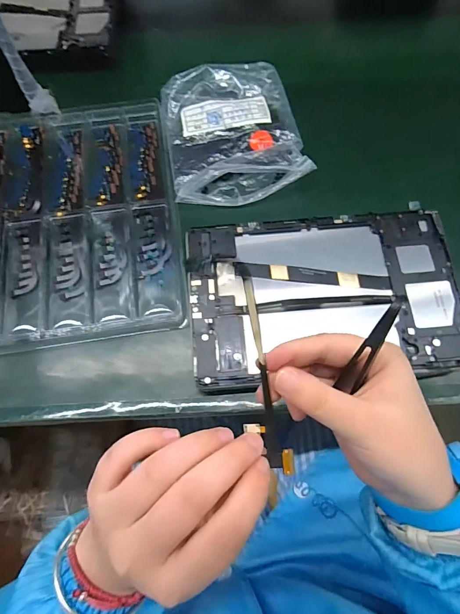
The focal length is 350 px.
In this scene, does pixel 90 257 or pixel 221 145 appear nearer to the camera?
pixel 90 257

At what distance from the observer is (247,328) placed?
0.304 metres

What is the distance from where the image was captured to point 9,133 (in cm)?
39.5

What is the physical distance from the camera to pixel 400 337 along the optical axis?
0.975 ft

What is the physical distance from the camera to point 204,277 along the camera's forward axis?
31.7 centimetres

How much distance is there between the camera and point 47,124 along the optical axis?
1.326 ft

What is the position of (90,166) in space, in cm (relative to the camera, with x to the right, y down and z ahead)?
(-15.5, -15.6, 38.7)

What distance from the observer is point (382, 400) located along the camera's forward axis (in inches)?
7.06

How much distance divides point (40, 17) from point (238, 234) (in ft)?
1.371

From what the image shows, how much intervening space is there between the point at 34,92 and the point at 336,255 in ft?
1.225

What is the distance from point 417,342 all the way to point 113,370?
0.873 feet

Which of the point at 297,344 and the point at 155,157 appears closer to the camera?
the point at 297,344

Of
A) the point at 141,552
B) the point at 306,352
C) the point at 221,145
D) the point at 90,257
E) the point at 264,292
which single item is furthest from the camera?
the point at 221,145

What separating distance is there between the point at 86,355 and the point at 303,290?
204 mm

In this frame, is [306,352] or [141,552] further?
[306,352]

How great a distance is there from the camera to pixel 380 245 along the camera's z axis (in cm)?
32.8

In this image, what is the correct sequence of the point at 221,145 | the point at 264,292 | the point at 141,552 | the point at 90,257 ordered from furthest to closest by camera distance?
the point at 221,145 → the point at 90,257 → the point at 264,292 → the point at 141,552

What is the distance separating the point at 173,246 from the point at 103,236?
72mm

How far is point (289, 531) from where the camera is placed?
380 millimetres

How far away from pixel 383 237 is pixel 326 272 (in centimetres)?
6.7

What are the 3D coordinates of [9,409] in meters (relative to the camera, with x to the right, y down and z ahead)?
(-0.193, 0.090, 0.307)

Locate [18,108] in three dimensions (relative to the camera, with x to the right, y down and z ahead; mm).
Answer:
(-242, -227, 401)

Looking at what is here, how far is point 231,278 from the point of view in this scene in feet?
1.043
